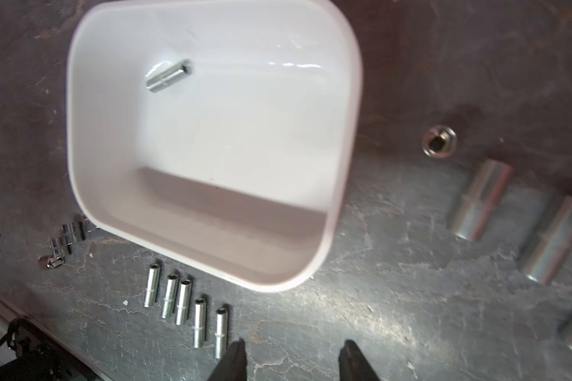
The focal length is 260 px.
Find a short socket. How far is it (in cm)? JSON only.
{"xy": [199, 305], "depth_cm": 26.6}
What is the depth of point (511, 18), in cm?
15.3
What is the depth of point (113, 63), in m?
0.232
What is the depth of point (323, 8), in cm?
12.9
